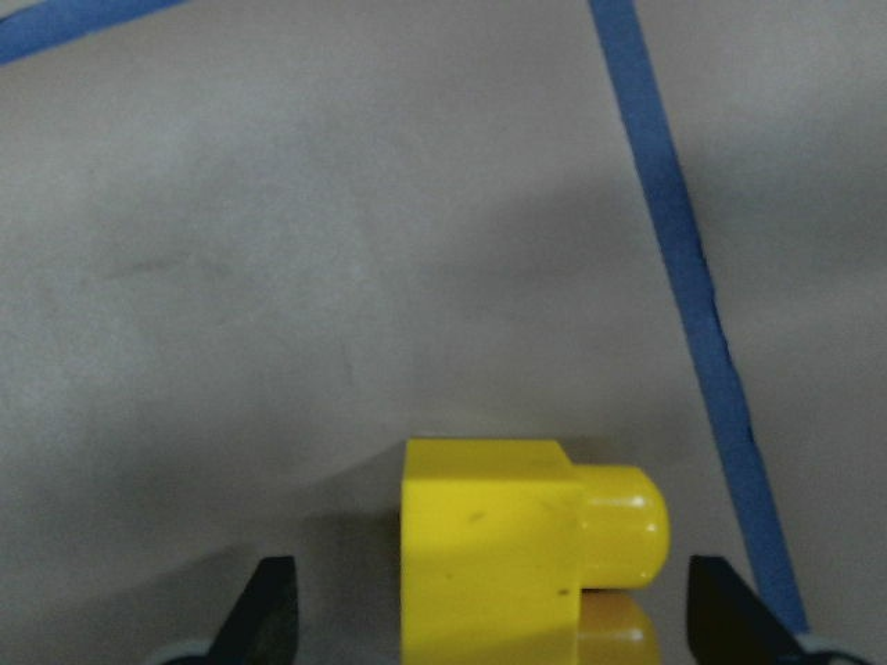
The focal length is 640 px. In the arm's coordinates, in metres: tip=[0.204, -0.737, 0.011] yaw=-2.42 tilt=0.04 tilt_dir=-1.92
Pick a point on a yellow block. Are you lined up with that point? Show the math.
Yellow block: at (507, 556)
Where the gripper would land: (497, 565)
Gap right in the image ≈ -0.001 m
Gap up in the image ≈ 0.014 m
Image right, in the arm's axes = (cos(yaw), sin(yaw)) = (cos(-2.42), sin(-2.42)) = (-0.751, -0.661)
Image up, in the arm's axes = (-sin(yaw), cos(yaw)) = (0.661, -0.751)
Move = gap right × image right + gap up × image up = -0.001 × (-0.751, -0.661) + 0.014 × (0.661, -0.751) = (0.010, -0.010) m
New position = tip + move = (0.204, -0.737) + (0.010, -0.010) = (0.214, -0.747) m
Length of the move = √(0.010² + (-0.010)²) = 0.014 m
Lined up (within 0.02 m)? 0.014 < 0.02, so yes
